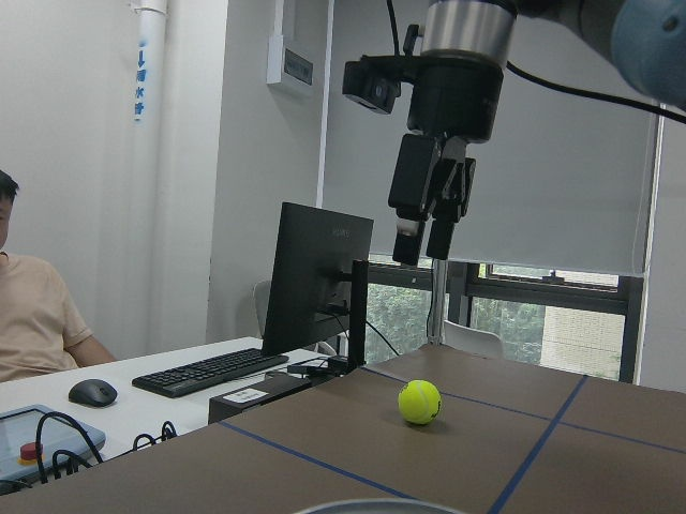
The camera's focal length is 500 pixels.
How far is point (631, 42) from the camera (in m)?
0.323
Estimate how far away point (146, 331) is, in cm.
235.5
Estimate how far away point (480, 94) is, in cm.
40.6
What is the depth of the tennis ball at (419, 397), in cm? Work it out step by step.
True span ~ 6.7 cm
Edges: (419, 380), (419, 424)
Apparent span = 424 - 380 = 44 px
Depth = focal length * true span / apparent span = 500 * 6.7 / 44 = 76.1 cm
